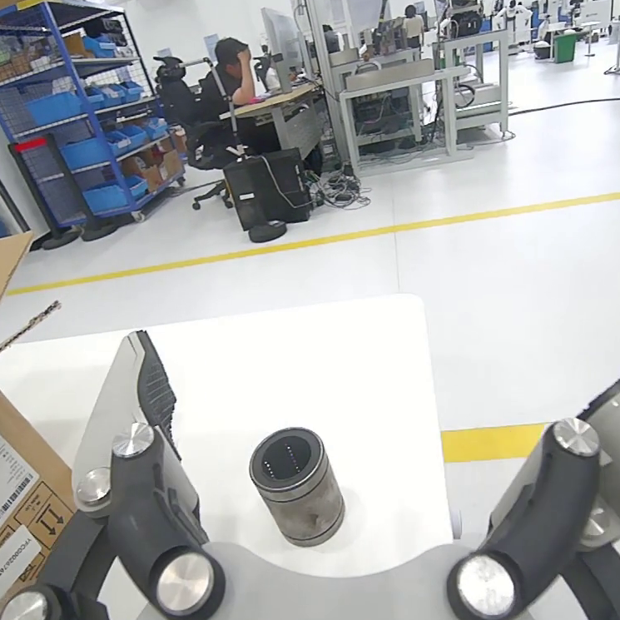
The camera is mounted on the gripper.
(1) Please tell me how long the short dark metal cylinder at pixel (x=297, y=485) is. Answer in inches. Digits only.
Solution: 3.2
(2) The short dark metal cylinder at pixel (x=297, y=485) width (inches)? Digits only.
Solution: 1.8
